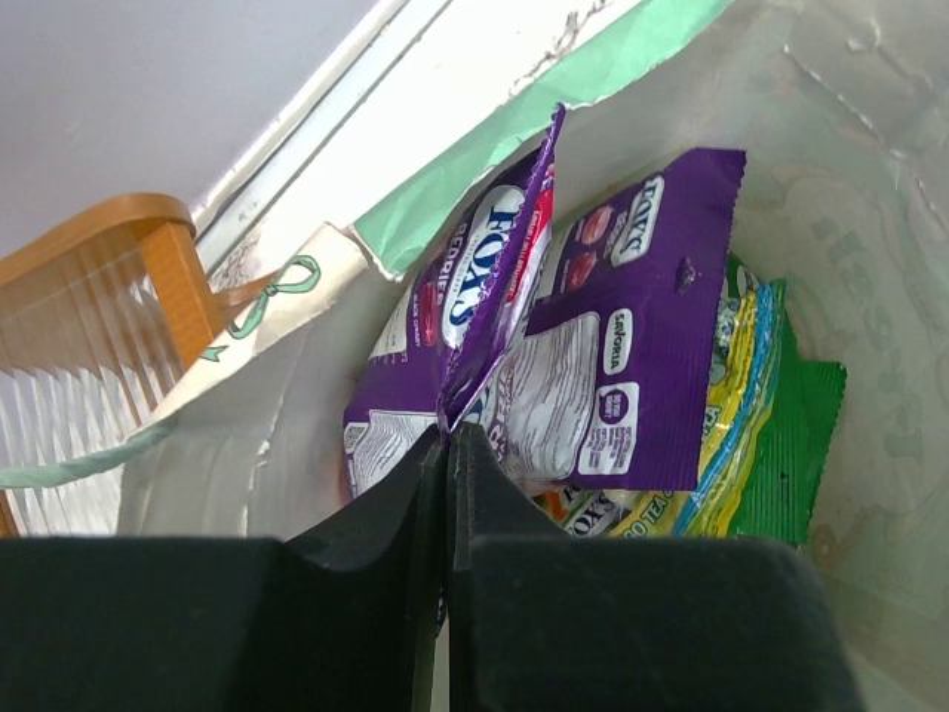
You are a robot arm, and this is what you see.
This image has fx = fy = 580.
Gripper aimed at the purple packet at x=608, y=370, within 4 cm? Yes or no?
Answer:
no
